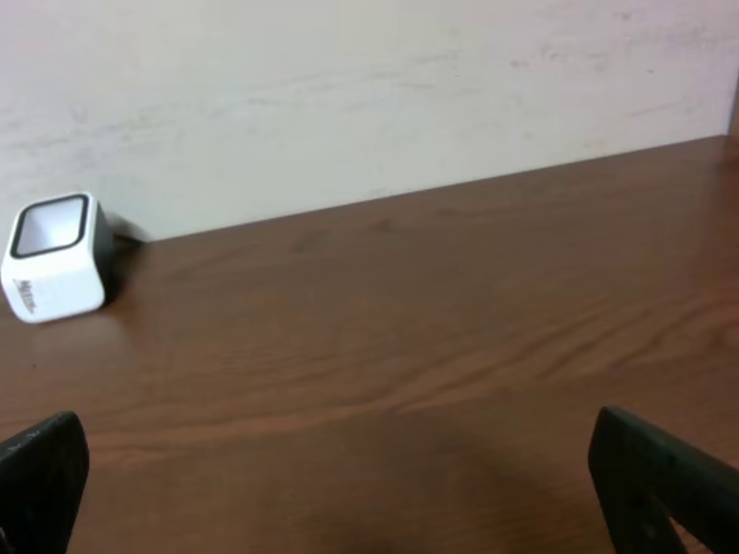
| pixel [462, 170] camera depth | 63.0 cm |
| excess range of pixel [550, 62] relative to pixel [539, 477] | 31.4 cm |
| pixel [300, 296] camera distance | 45.4 cm |
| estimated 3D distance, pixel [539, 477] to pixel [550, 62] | 48.5 cm |
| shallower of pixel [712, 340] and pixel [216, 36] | pixel [712, 340] |
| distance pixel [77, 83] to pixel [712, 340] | 60.8 cm |
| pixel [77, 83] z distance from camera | 50.3 cm |
